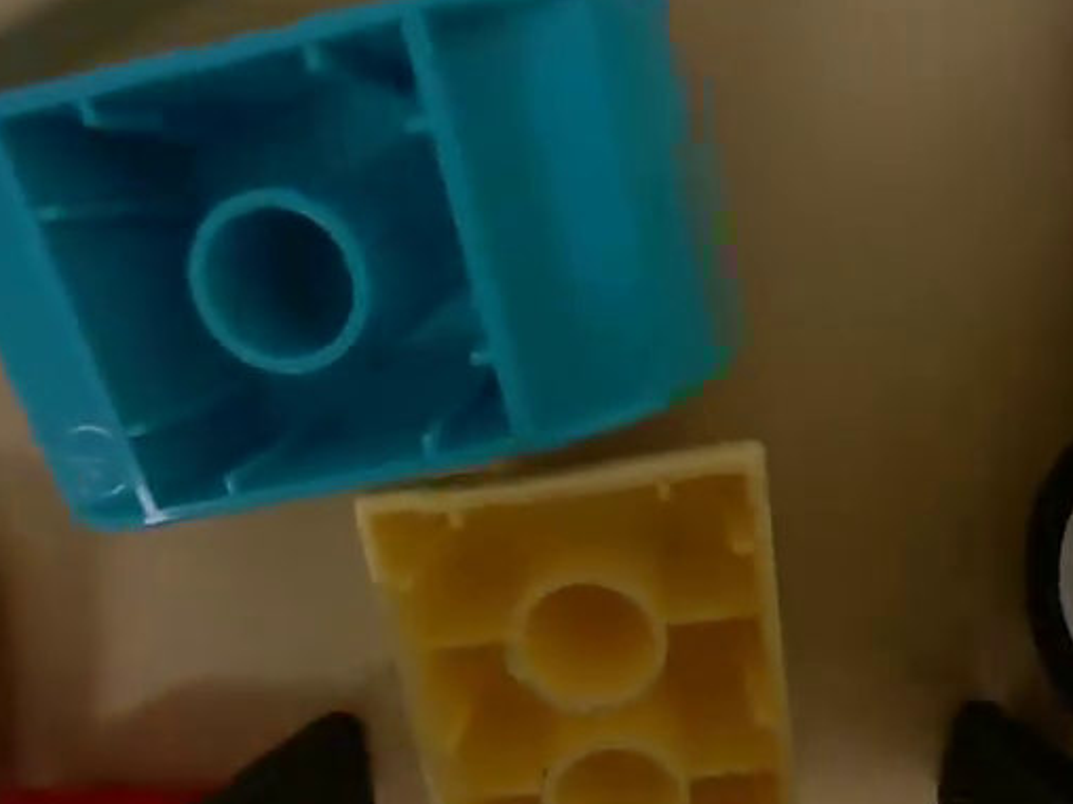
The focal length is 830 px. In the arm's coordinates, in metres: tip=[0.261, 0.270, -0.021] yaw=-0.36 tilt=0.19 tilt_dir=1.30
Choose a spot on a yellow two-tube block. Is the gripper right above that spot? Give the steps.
Yellow two-tube block: pixel (594, 712)
Going straight down, the gripper lands at: (658, 754)
Error right in the picture ≈ -0.005 m
Error up in the picture ≈ 0.016 m
Picture right, in the arm's axes = (cos(yaw), sin(yaw)) = (cos(-0.36), sin(-0.36)) = (0.936, -0.352)
Picture up, in the arm's axes = (-sin(yaw), cos(yaw)) = (0.352, 0.936)
Move = error right × picture right + error up × picture up = -0.005 × (0.936, -0.352) + 0.016 × (0.352, 0.936) = (0.001, 0.017) m
Goal = tip + move = (0.261, 0.270) + (0.001, 0.017) = (0.262, 0.287) m
Distance to move = √(0.001² + 0.017²) = 0.017 m
Lined up (within 0.02 m)? 0.017 < 0.02, so yes
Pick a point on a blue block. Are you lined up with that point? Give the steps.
Blue block: pixel (571, 214)
Going straight down, the gripper lands at: (658, 754)
Error right in the picture ≈ -0.005 m
Error up in the picture ≈ 0.059 m
Picture right, in the arm's axes = (cos(yaw), sin(yaw)) = (cos(-0.36), sin(-0.36)) = (0.936, -0.352)
Picture up, in the arm's axes = (-sin(yaw), cos(yaw)) = (0.352, 0.936)
Move = error right × picture right + error up × picture up = -0.005 × (0.936, -0.352) + 0.059 × (0.352, 0.936) = (0.016, 0.057) m
Goal = tip + move = (0.261, 0.270) + (0.016, 0.057) = (0.277, 0.327) m
Distance to move = √(0.016² + 0.057²) = 0.059 m
Lined up (within 0.02 m)? 0.059 ≥ 0.02, so no
